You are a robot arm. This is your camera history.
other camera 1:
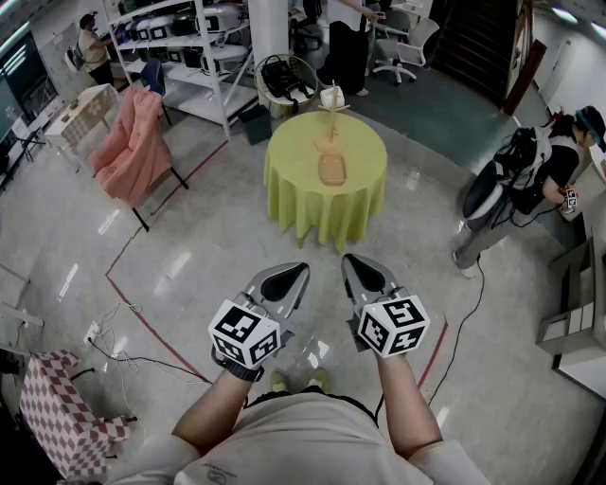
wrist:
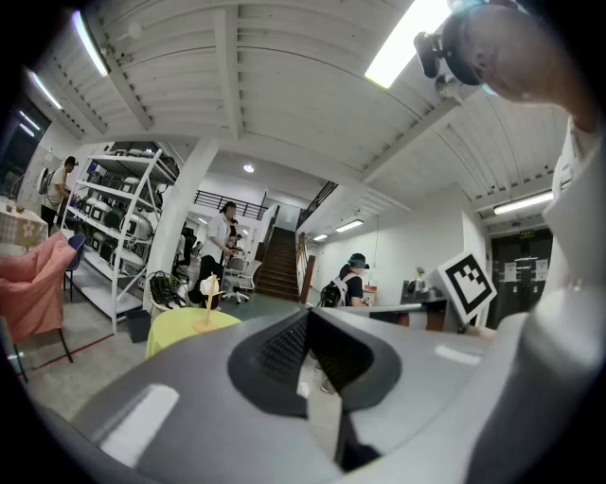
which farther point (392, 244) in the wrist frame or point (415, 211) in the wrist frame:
point (392, 244) in the wrist frame
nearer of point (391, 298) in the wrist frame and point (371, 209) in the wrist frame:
point (391, 298) in the wrist frame
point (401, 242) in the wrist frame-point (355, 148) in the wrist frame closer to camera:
point (355, 148) in the wrist frame
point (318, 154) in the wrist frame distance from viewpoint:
1.8 m
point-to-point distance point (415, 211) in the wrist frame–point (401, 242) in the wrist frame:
0.6 m
